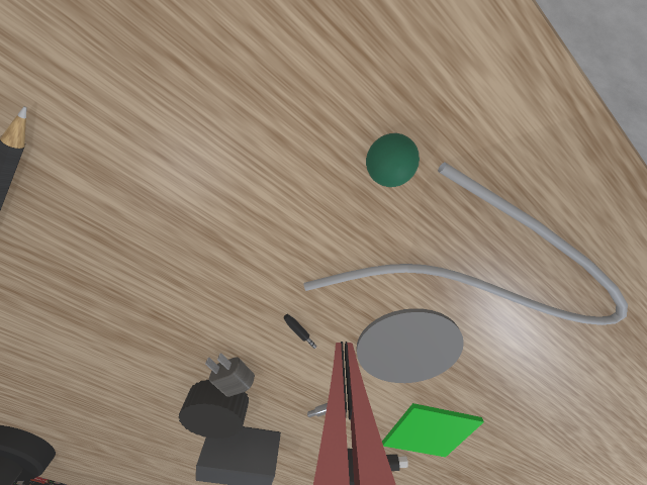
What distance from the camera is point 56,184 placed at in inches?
6.80

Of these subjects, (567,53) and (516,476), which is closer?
(567,53)

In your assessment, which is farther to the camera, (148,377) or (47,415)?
(47,415)

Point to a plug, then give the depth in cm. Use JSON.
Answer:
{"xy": [298, 329], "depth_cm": 22.3}

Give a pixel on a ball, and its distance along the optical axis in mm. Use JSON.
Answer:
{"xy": [392, 160], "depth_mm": 136}

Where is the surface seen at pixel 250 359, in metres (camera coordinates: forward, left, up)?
(0.252, 0.066, -0.105)

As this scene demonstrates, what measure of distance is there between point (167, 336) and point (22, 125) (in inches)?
6.71

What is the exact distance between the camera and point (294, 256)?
19.6 cm

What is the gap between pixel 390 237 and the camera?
188 mm

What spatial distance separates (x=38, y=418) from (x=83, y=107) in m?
0.358

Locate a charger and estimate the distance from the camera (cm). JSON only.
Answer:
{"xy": [229, 375], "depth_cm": 23.4}

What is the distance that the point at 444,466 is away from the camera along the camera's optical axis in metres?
0.347

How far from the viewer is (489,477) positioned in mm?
360

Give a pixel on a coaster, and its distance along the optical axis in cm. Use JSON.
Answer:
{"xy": [409, 346], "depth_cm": 23.4}

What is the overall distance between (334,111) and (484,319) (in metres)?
0.194

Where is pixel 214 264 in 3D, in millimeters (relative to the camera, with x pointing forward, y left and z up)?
(201, 78, -16)

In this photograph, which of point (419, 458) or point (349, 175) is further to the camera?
point (419, 458)

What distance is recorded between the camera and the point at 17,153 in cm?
15.7

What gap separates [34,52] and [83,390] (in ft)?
0.971

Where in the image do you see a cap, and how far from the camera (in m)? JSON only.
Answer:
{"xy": [212, 411], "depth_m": 0.253}

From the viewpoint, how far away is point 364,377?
262 mm

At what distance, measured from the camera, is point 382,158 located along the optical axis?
0.137 m

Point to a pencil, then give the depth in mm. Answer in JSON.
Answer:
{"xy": [11, 152], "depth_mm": 154}
